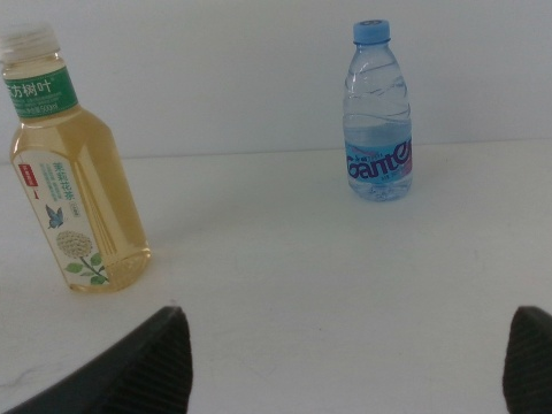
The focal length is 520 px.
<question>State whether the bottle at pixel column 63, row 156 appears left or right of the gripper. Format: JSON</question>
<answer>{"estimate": "left"}</answer>
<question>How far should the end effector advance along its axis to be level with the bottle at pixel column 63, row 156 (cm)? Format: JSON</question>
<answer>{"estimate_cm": 24.9}</answer>
